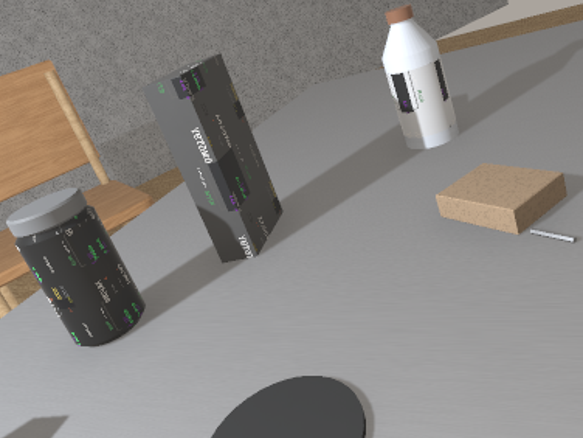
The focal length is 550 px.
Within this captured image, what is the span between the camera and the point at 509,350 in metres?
0.301

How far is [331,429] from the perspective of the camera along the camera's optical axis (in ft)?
0.969

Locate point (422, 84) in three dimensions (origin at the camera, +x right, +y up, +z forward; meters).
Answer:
(0.145, 0.149, 0.589)

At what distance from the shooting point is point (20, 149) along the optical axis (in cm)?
161.3

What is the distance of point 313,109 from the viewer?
100.0cm

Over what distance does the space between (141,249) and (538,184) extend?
0.443 meters

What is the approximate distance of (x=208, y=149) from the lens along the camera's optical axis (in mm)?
484

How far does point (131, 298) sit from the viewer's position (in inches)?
18.96

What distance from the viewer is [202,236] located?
0.622 m

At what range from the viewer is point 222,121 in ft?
1.674

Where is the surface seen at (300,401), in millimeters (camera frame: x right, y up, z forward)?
(5, -105, 323)

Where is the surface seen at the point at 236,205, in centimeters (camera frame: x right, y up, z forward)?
(-5.0, 1.3, 50.5)

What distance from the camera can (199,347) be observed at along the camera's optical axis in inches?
16.62
